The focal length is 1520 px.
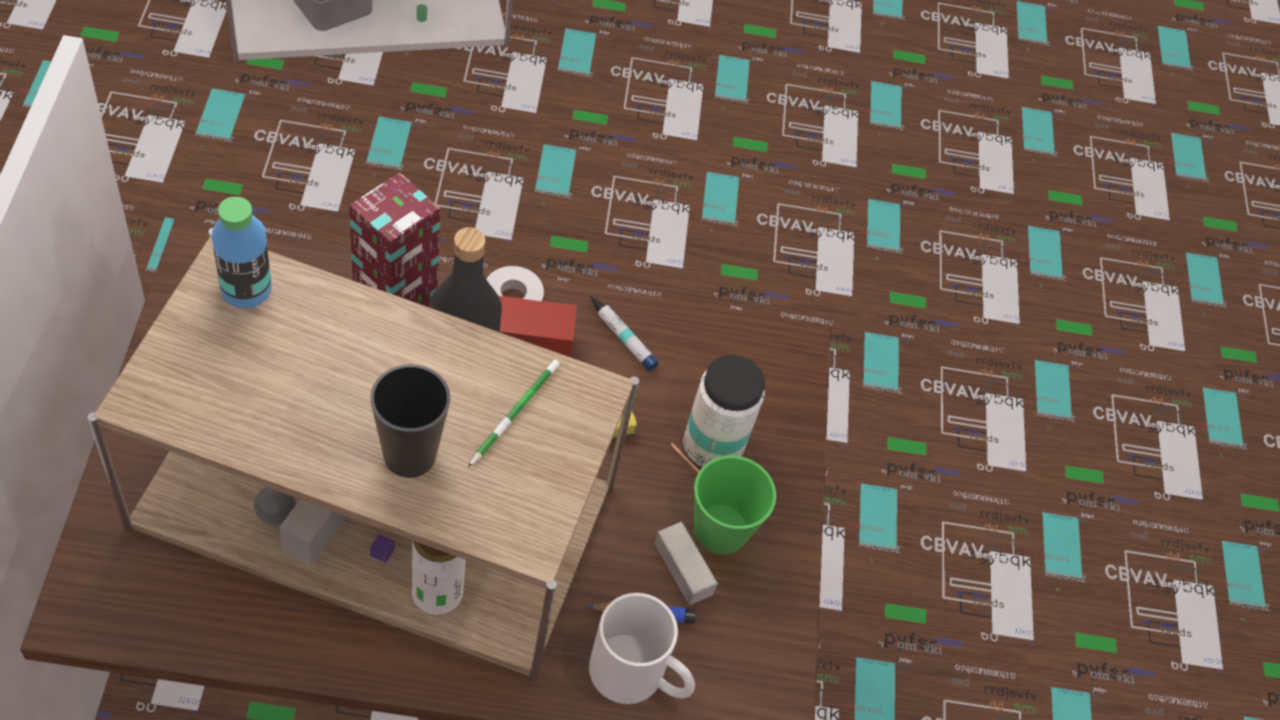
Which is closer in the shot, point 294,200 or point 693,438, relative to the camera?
point 693,438

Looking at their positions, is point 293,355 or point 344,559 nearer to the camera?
point 293,355

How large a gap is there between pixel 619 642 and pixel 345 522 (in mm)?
319

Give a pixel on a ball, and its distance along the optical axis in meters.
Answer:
(273, 506), 1.581 meters

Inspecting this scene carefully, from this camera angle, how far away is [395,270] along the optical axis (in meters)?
1.648

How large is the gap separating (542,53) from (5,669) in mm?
1606

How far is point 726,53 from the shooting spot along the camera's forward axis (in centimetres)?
295.7

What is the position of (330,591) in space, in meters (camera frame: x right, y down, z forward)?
(-0.322, 0.241, 1.580)

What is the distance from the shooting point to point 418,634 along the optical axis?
1.579 meters

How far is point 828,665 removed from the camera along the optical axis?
227.6 centimetres

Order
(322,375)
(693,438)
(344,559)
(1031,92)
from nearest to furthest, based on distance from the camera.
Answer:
(322,375) → (344,559) → (693,438) → (1031,92)

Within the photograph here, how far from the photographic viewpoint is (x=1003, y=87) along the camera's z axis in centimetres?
300.6

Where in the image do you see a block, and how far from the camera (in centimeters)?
(685, 563), 163.2 centimeters

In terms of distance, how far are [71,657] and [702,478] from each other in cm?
67.0

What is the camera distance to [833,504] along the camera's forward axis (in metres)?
2.431

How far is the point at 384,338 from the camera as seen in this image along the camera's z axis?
4.942 feet

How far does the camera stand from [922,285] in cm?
270.2

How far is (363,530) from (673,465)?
0.357 m

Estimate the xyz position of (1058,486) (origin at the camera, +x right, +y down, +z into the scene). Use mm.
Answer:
(690, 209, 2506)
